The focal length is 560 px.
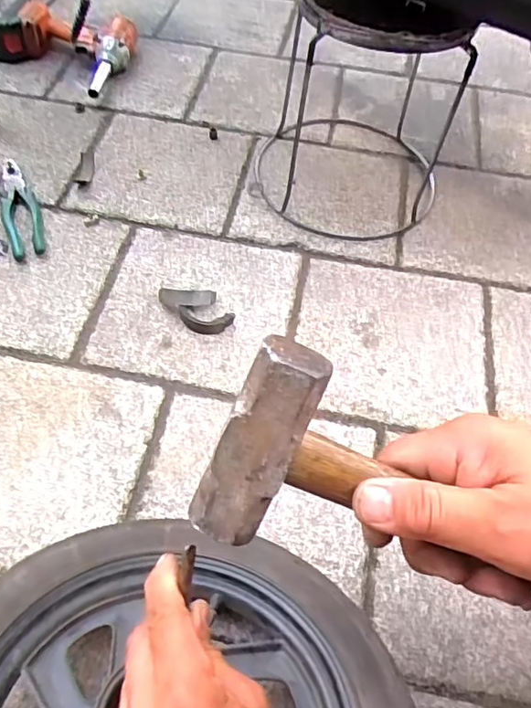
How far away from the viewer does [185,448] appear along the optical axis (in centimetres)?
61.6

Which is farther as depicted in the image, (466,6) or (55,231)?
(55,231)

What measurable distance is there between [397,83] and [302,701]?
1.016 metres

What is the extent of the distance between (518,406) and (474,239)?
0.279m

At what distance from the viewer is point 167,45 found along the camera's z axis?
3.371 ft

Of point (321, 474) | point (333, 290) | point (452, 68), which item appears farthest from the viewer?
point (452, 68)

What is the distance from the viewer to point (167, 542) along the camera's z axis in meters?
0.495

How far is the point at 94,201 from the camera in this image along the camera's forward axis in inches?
31.65

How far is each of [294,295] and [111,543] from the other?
15.64 inches

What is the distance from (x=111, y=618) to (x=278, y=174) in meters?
0.646

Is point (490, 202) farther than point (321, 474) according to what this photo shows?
Yes

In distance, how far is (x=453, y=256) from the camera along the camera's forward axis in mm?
806

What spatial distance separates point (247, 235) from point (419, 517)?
60.2 centimetres

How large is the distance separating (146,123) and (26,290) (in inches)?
14.73

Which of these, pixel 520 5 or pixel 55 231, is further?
pixel 55 231

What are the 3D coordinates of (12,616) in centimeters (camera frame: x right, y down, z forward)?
(-18.7, 19.4, 41.2)

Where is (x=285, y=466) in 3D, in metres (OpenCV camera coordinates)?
(0.010, 0.056, 0.278)

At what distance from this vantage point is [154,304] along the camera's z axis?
0.719 m

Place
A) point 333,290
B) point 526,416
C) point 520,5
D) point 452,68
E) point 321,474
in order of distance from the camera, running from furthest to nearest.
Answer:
point 452,68, point 333,290, point 526,416, point 520,5, point 321,474

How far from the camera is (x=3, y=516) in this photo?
55.5cm

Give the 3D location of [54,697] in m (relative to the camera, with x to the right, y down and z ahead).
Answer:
(-0.151, 0.245, 0.399)

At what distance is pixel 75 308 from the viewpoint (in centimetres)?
70.4

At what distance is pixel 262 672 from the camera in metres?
0.442
